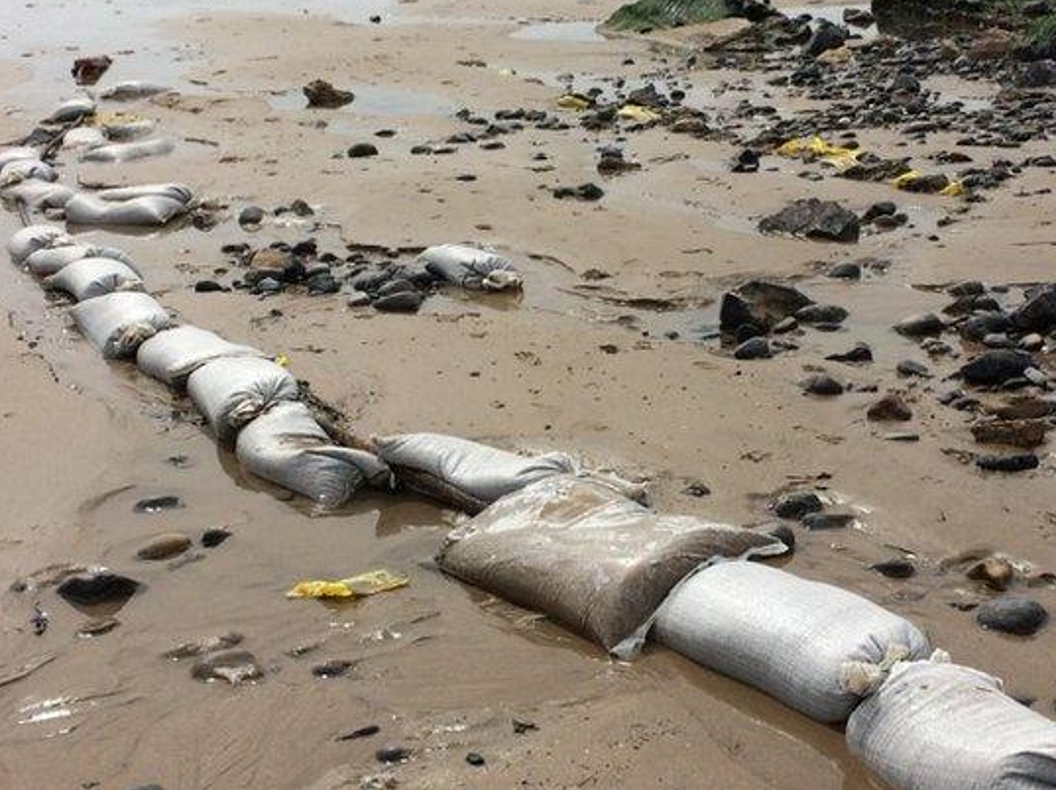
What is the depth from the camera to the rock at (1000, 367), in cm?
535.5
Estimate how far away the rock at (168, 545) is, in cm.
435.2
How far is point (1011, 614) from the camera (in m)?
3.71
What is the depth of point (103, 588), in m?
4.05
